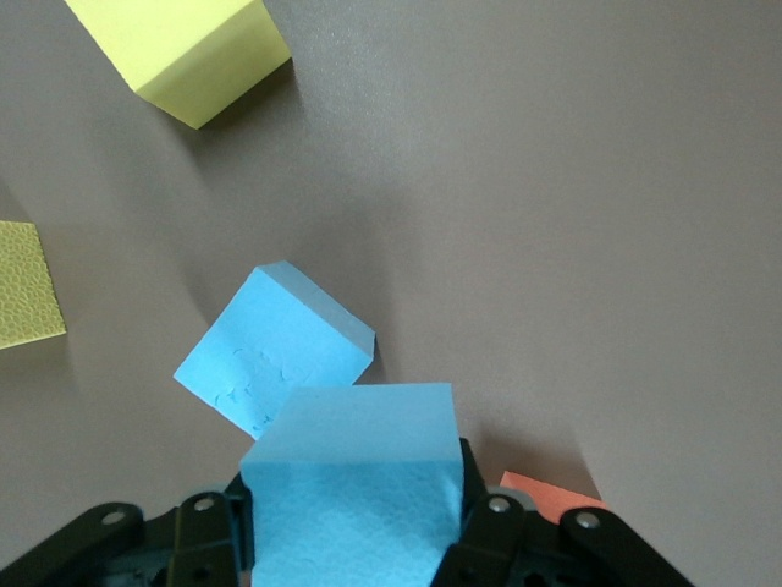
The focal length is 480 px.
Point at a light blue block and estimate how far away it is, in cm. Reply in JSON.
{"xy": [354, 477], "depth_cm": 11.8}
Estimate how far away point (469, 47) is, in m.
0.238
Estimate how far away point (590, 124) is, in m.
0.243
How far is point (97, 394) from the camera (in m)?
0.258
